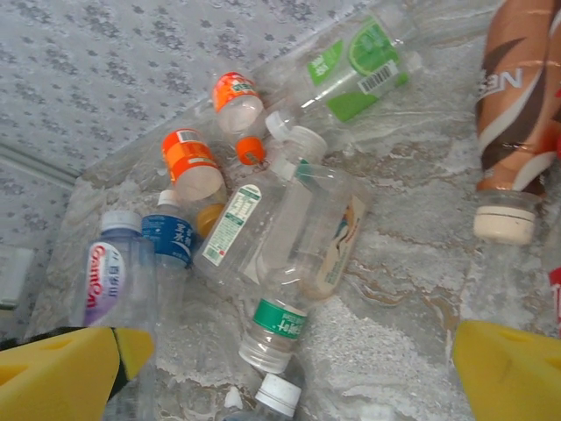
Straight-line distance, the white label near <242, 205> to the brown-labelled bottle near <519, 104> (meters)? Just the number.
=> 0.213
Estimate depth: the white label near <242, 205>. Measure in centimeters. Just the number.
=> 30.6
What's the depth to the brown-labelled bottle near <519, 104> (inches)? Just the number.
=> 8.0
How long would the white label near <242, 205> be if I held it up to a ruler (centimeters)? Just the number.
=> 7.7
